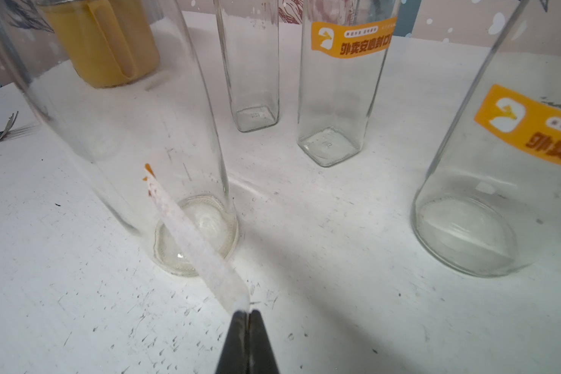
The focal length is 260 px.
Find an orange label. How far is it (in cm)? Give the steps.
Location: (343, 42)
Edges: (311, 41), (391, 36)
Span in the image = sqrt((391 - 311)^2 + (41 - 36)^2) = 80 px
Physical span: about 5.8 cm
Distance from the camera = focal length * physical span / span in the image = 260 * 5.8 / 80 = 18.9 cm
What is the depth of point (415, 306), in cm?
16.8
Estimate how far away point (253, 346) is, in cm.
7.5
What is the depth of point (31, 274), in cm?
21.1
